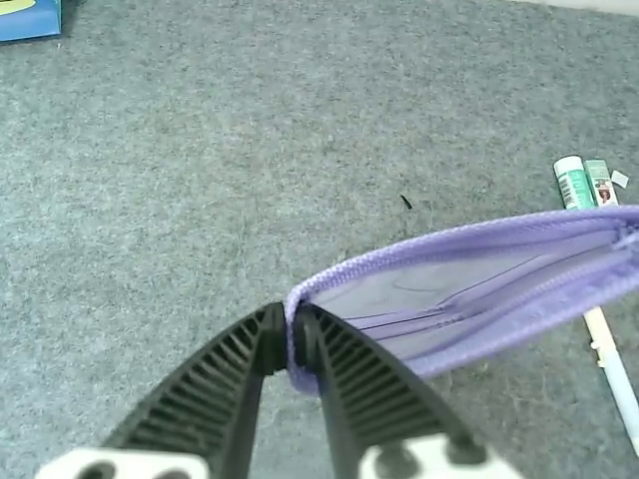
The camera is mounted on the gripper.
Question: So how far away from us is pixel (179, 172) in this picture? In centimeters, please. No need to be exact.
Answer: approximately 34 centimeters

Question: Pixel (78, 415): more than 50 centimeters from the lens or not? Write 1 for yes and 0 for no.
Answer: 0

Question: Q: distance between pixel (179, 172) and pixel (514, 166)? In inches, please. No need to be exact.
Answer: approximately 10 inches

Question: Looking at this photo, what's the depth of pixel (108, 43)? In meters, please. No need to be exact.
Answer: approximately 0.36 meters

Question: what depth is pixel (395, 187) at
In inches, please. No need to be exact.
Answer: approximately 13 inches

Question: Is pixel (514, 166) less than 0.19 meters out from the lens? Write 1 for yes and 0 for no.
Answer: 0

